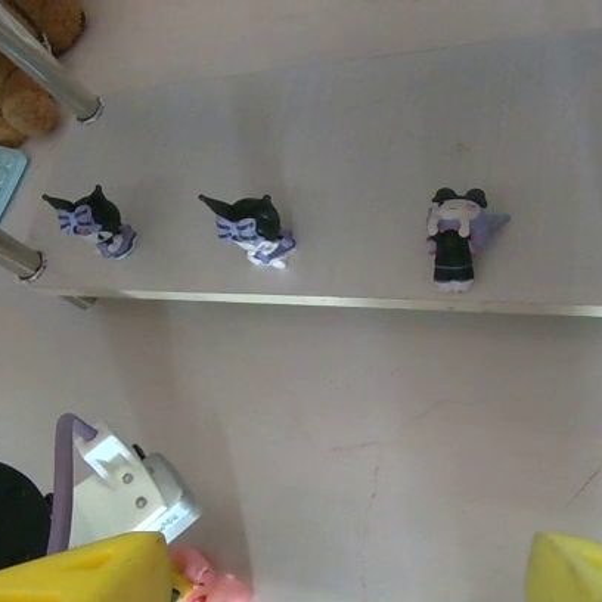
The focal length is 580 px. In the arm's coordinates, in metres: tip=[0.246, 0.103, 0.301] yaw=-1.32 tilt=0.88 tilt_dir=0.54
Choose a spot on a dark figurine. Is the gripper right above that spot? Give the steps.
Dark figurine: pixel (93, 217)
Where the gripper would land: (500, 573)
Offset right in the picture ≈ -0.249 m
Offset up in the picture ≈ 0.232 m
Picture right, in the arm's axes = (cos(yaw), sin(yaw)) = (cos(-1.32), sin(-1.32)) = (0.248, -0.969)
Picture up, in the arm's axes = (-sin(yaw), cos(yaw)) = (0.969, 0.248)
Move = offset right × picture right + offset up × picture up = -0.249 × (0.248, -0.969) + 0.232 × (0.969, 0.248) = (0.163, 0.299) m
Target = tip + move = (0.246, 0.103) + (0.163, 0.299) = (0.409, 0.402) m
Length of the move = √(0.163² + 0.299²) = 0.341 m
Lined up (within 0.02 m)? 0.341 ≥ 0.02, so no
